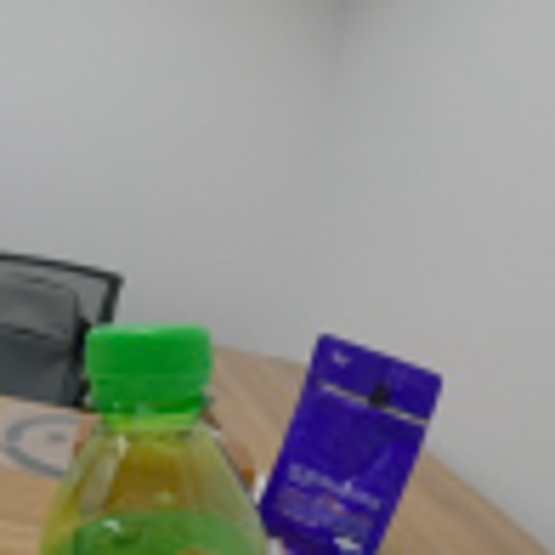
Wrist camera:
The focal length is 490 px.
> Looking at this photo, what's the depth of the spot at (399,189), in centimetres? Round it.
The camera is 131 cm from the spot at (399,189).
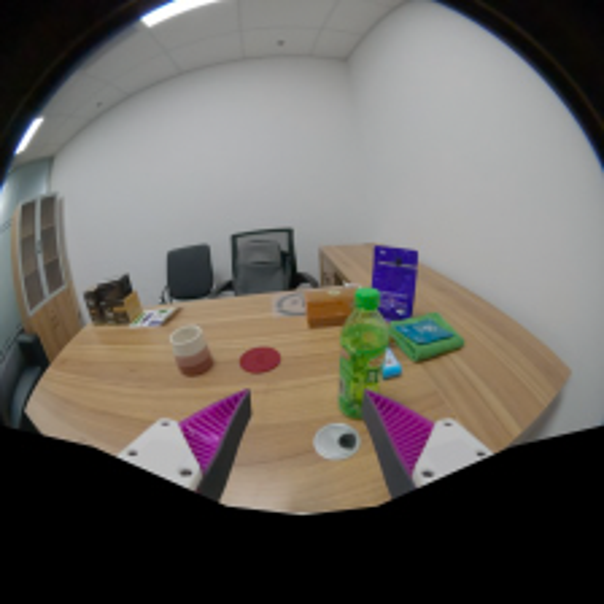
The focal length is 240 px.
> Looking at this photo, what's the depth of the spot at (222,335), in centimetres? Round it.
The camera is 63 cm from the spot at (222,335).
